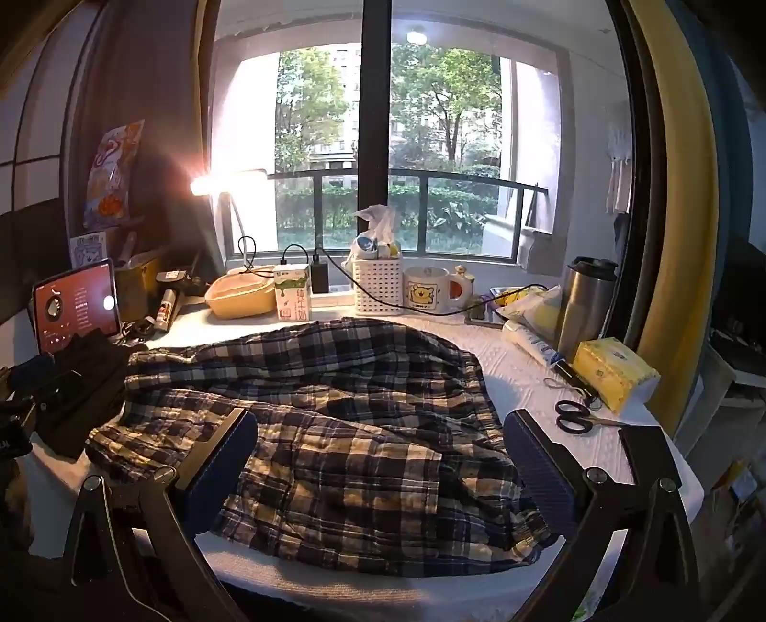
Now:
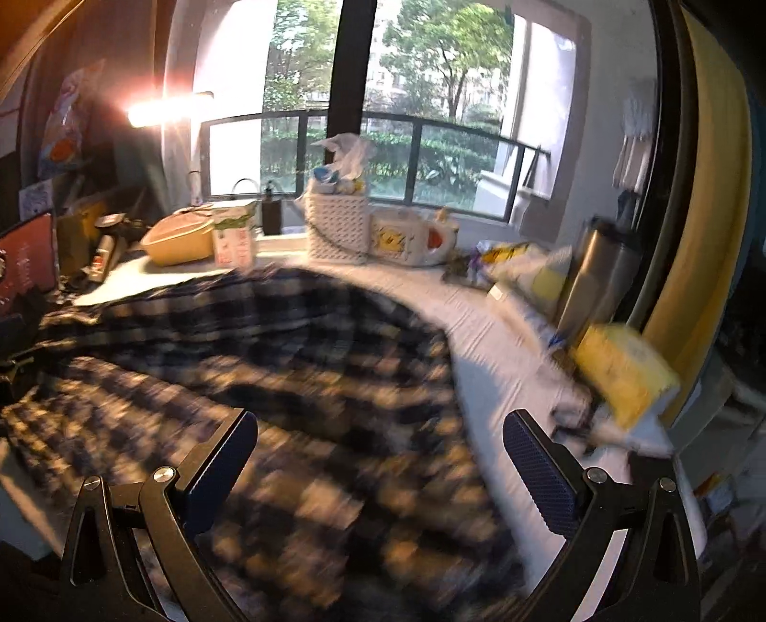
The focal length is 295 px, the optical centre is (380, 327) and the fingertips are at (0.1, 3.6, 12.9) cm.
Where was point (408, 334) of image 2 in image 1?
[449, 361]
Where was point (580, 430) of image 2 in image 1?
[580, 415]
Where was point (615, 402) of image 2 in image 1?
[605, 394]
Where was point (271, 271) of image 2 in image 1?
[346, 322]
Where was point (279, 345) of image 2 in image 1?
[355, 375]
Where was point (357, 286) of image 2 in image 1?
[411, 330]
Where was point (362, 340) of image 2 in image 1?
[415, 369]
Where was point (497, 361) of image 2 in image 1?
[513, 376]
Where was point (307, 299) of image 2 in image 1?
[373, 342]
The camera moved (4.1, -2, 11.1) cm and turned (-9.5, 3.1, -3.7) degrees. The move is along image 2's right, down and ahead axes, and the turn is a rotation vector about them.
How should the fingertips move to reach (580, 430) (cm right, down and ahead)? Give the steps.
In image 1: (580, 415)
Lens distortion: too large to triangulate
Depth by eye ≈ 21.8 cm
Right of the camera ≈ 18.8 cm
Down from the camera ≈ 9.7 cm
From the fingertips = (right, down, depth) − fingertips = (18.8, 9.7, 21.8) − (0.1, 3.6, 12.9) = (18.7, 6.1, 8.9) cm
Would the fingertips close on that exact spot? no
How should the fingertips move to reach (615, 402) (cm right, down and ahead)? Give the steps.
In image 1: (605, 394)
Lens distortion: too large to triangulate
Depth by eye ≈ 23.0 cm
Right of the camera ≈ 24.7 cm
Down from the camera ≈ 7.9 cm
From the fingertips = (right, down, depth) − fingertips = (24.7, 7.9, 23.0) − (0.1, 3.6, 12.9) = (24.6, 4.3, 10.1) cm
Would the fingertips close on that exact spot? no
